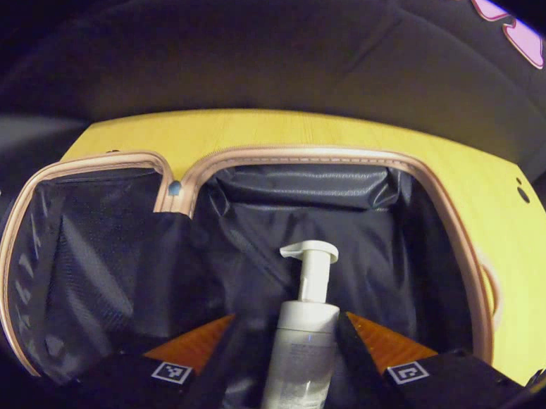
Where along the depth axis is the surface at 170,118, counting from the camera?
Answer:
12.6 in
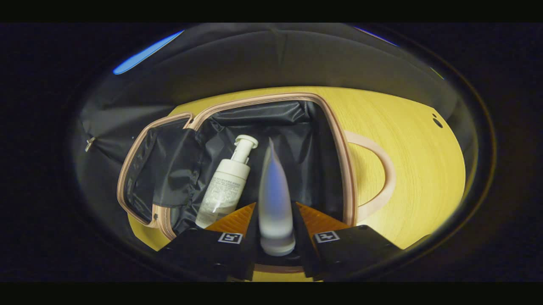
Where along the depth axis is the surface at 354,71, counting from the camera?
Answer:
10.1 in
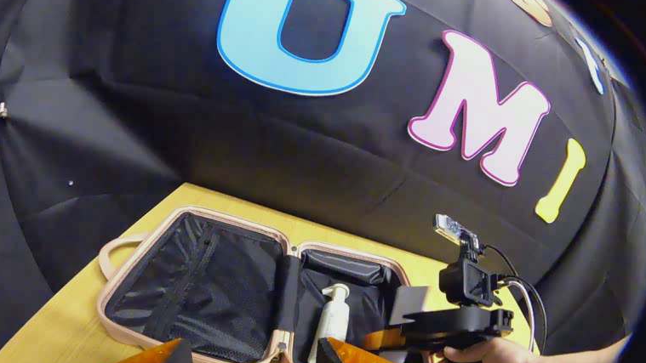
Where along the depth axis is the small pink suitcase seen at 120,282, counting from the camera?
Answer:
10.4 in
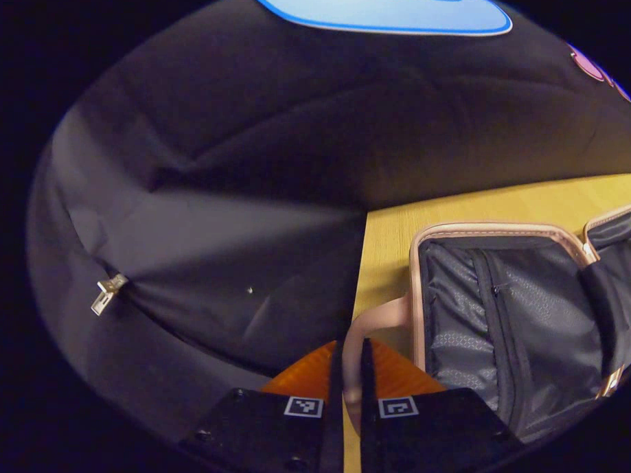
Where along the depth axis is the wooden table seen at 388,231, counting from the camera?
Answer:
15.6 in
